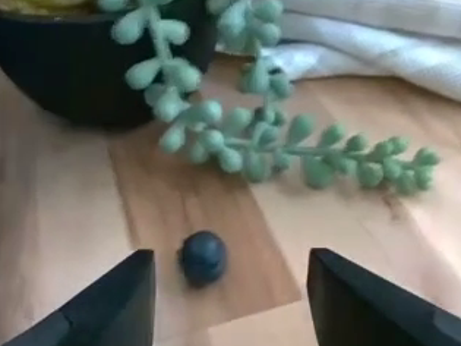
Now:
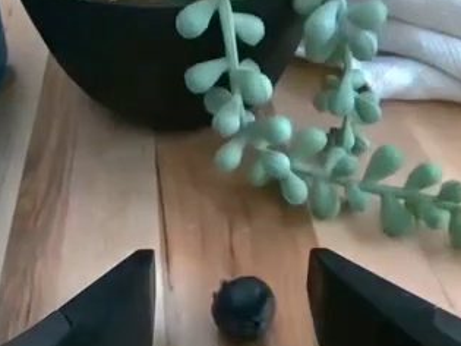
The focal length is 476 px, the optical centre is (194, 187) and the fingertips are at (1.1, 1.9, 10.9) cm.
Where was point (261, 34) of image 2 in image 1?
[186, 35]
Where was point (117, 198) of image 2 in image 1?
[81, 190]
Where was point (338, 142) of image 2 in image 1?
[261, 118]
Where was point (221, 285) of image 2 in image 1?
[182, 243]
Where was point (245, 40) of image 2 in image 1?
[173, 41]
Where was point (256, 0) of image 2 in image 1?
[177, 8]
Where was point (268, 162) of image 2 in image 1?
[205, 140]
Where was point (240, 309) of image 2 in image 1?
[201, 260]
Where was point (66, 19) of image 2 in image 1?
[17, 40]
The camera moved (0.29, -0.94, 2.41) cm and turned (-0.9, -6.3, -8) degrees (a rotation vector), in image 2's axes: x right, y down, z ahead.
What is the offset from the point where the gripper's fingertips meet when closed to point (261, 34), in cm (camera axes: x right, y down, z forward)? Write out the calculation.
Same point in image 1: (186, 35)
Lens distortion: small
Corrected for the turn = (186, 35) rotated by (0.9, 6.3, 8) degrees = (260, 30)
Parallax in y = 30 - 34 = -4 px, too small to triangulate
Depth by eye ≈ 11.8 cm
Right of the camera = (x - centre x) * depth / focal length = (261 - 194) * 11.8 / 476 = 1.7 cm
Down from the camera = (y - centre y) * depth / focal length = (34 - 187) * 11.8 / 476 = -3.8 cm
From the fingertips = (right, down, depth) - fingertips = (1.7, -3.8, 11.8) - (1.1, 1.9, 10.9) = (0.6, -5.7, 0.9) cm
Between the fingers? no
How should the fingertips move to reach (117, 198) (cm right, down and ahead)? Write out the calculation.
Same point in image 1: (81, 190)
Lens distortion: small
Corrected for the turn = (81, 190) rotated by (0.9, 6.3, 8) degrees = (136, 171)
Parallax in y = 171 - 198 = -27 px
Pixels from centre = 171 - 187 = -16 px
Depth = (focal length * move down - pixels from centre * move ahead) / parallax = (476 * (-0.94) - (-16) * 2.41) / (-27) = (-447.44 - (-38.56)) / (-27) = -408.88 / (-27) = 15.1 cm
Right of the camera = (x - centre x) * depth / focal length = (117 - 194) * 15.1 / 476 = -2.4 cm
Down from the camera = (y - centre y) * depth / focal length = (198 - 187) * 15.1 / 476 = 0.3 cm
From the fingertips = (right, down, depth) - fingertips = (-2.4, 0.3, 15.1) - (1.1, 1.9, 10.9) = (-3.5, -1.6, 4.2) cm
Between the fingers? no
